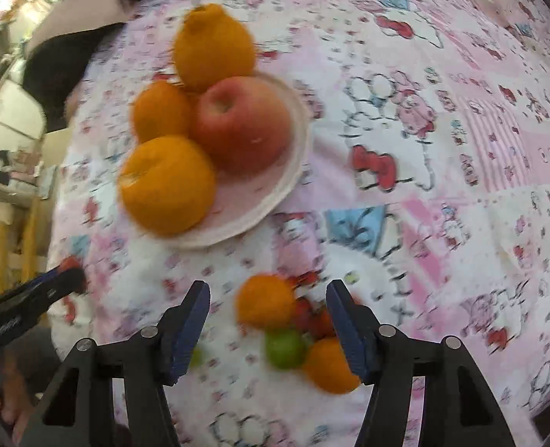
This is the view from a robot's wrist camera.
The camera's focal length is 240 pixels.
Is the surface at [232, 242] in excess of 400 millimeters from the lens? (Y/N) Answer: N
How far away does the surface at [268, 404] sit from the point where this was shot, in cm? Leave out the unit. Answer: 15.6
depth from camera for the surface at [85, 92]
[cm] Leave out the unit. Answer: 31.4
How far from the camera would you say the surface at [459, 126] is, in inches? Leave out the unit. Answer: 6.4
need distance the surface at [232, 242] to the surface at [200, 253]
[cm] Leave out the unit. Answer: 3.2
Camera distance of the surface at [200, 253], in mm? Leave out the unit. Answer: 205
